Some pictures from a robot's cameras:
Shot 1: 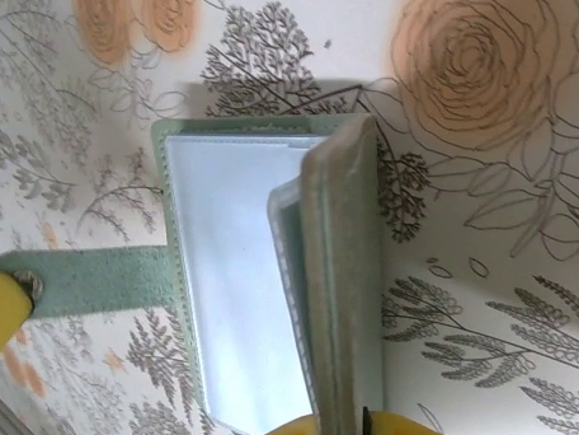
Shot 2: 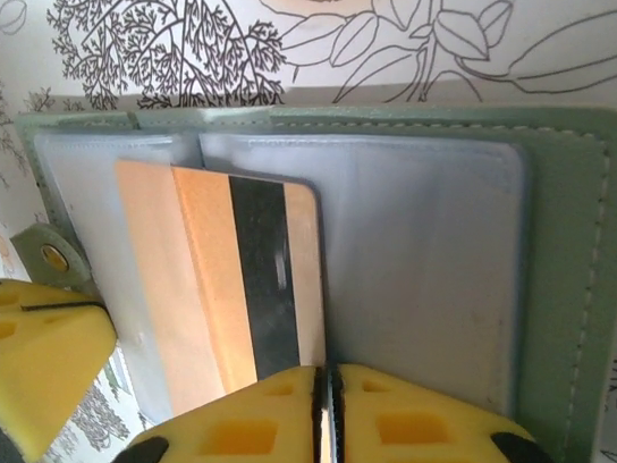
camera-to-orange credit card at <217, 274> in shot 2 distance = 4.0 inches
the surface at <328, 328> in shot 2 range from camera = 3.6 inches
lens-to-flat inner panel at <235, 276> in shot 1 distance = 5.6 inches
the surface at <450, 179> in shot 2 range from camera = 2.5 inches
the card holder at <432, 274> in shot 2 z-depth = 2.8 inches
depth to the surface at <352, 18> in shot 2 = 2.8 inches
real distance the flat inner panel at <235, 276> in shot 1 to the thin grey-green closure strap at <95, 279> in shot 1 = 2.0 inches
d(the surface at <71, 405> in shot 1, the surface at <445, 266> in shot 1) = 12.4 inches
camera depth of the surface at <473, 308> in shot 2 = 2.7 inches
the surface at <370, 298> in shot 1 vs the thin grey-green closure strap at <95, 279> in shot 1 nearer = the surface at <370, 298> in shot 1
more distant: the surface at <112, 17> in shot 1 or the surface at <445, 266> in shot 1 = the surface at <112, 17> in shot 1
